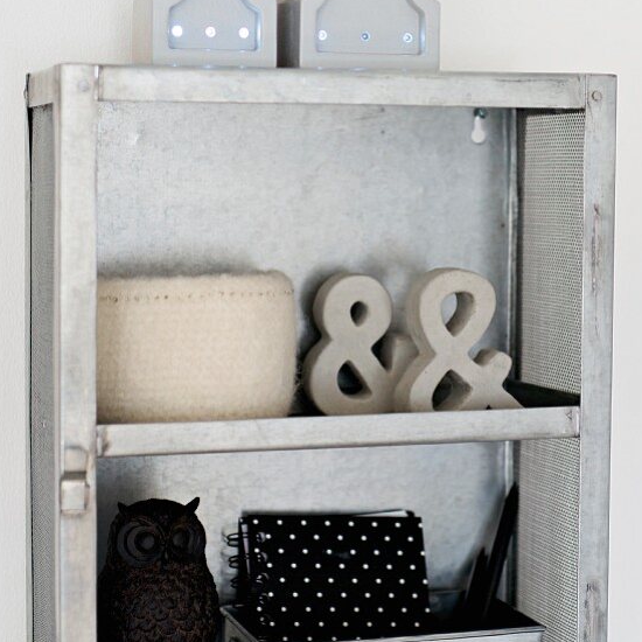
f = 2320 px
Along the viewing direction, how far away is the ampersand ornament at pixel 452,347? 1.63 m.
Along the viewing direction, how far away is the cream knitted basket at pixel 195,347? 1.55 m.
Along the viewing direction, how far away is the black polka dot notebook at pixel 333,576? 1.67 m.
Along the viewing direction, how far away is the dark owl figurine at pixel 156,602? 1.56 m.
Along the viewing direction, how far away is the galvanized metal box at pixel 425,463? 1.74 m.
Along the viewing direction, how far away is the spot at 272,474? 1.70 m.
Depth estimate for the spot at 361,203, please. 1.71 m.
